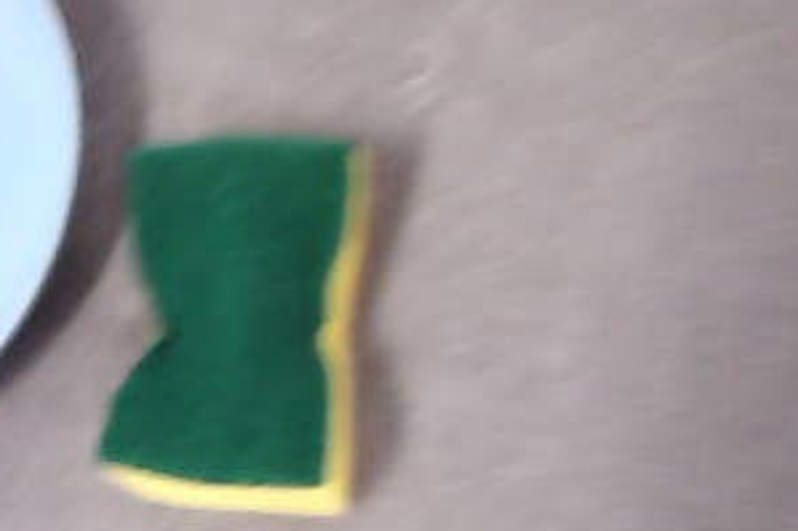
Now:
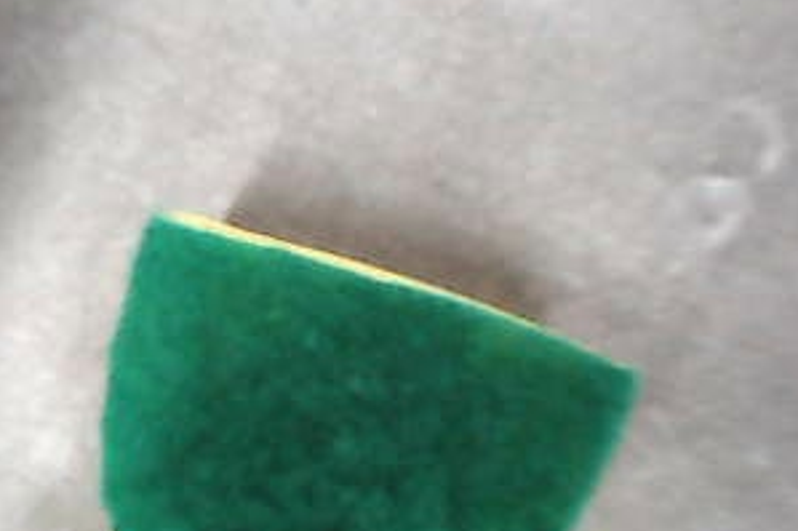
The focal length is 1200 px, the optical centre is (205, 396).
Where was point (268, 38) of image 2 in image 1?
[202, 88]
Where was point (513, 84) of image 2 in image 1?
[321, 70]
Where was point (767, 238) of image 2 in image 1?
[458, 98]
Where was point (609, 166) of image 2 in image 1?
[374, 90]
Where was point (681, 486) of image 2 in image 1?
[445, 225]
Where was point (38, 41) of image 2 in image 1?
[97, 123]
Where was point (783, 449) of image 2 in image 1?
[491, 191]
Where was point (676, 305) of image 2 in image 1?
[421, 142]
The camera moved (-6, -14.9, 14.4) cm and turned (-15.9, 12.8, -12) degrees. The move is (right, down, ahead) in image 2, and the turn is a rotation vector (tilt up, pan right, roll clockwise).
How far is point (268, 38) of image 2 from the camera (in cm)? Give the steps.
Same point in image 1: (202, 88)
Lens distortion: small
Without the rotation = (202, 88) rotated by (15.9, -12.8, 12) degrees = (25, -338)
Disparity in y = -338 − 38 = -376 px
Pixels from centre = -338 − 396 = -734 px
Depth = (focal length × move down − pixels from centre × move ahead) ÷ disparity = (1200 × (-14.9) − (-734) × 14.4) ÷ (-376) = (-17880 − (-10569.6)) ÷ (-376) = -7310.4 ÷ (-376) = 19.4 cm
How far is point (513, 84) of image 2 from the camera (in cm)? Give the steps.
Same point in image 1: (321, 70)
Lens distortion: small
Without the rotation = (321, 70) rotated by (15.9, -12.8, 12) degrees = (161, -317)
Disparity in y = -317 − 84 = -401 px
Pixels from centre = -317 − 396 = -713 px
Depth = (focal length × move down − pixels from centre × move ahead) ÷ disparity = (1200 × (-14.9) − (-713) × 14.4) ÷ (-401) = (-17880 − (-10267.2)) ÷ (-401) = -7612.8 ÷ (-401) = 19.0 cm
